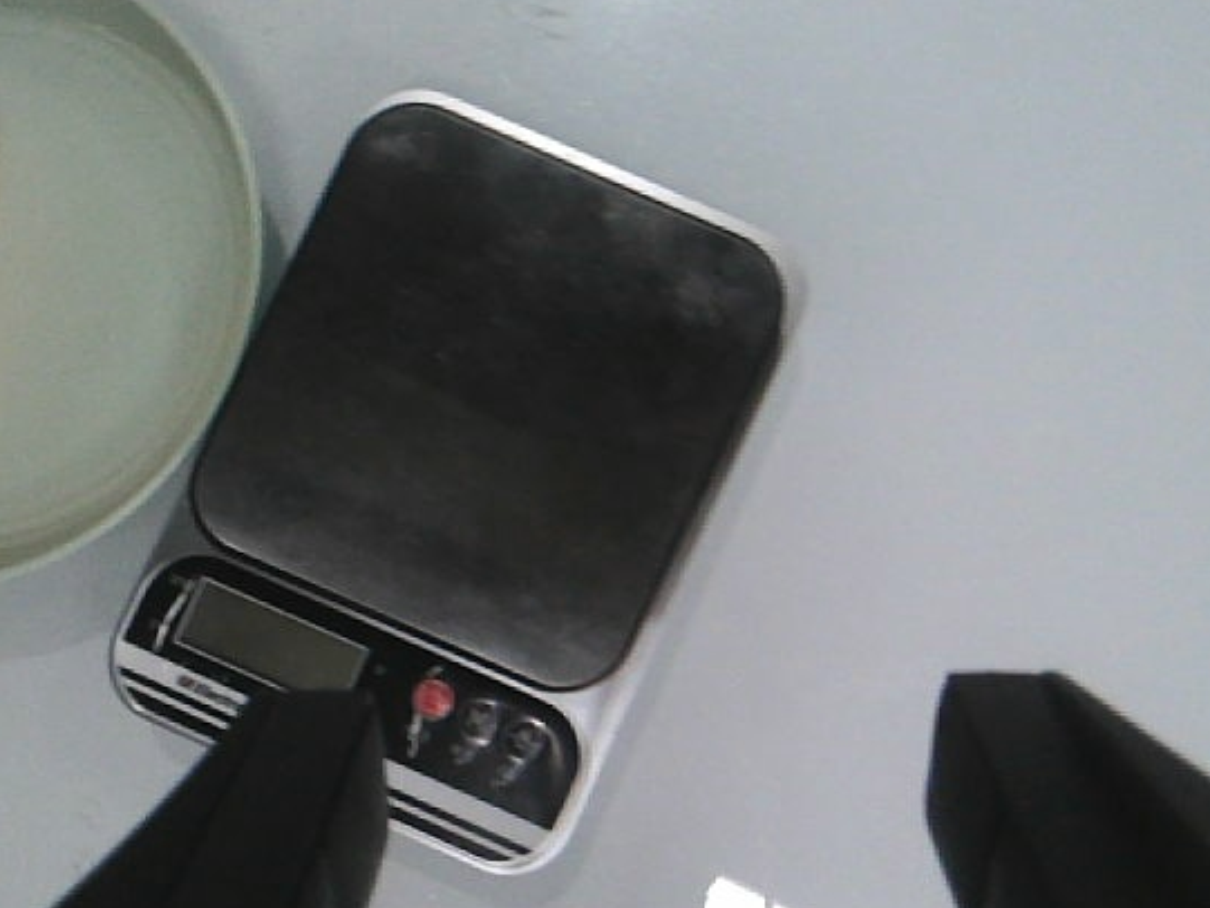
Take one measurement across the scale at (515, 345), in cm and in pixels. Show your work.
Actual size ~ 13.7 cm
Opposite edges: (238, 376), (674, 574)
Apparent size = sqrt((674 - 238)**2 + (574 - 376)**2) = 479 px
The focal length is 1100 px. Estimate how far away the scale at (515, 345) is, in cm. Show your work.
Distance = focal length * actual size / apparent size = 1100 * 13.7 / 479 = 31.5 cm
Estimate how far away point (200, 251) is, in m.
0.347
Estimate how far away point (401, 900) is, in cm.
34.3
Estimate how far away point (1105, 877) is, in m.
0.083
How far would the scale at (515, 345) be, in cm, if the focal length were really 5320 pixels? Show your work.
Distance = focal length * actual size / apparent size = 5320 * 13.7 / 479 = 152.2 cm
